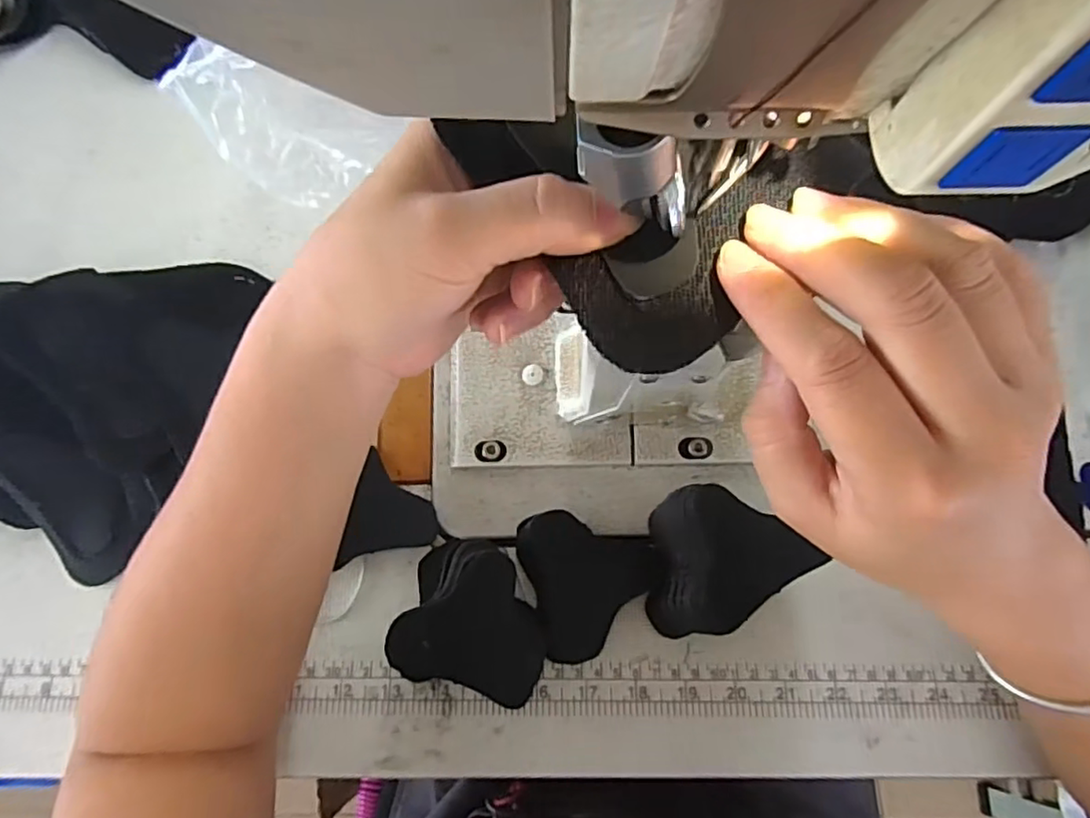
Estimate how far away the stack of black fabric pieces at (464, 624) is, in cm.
31.6
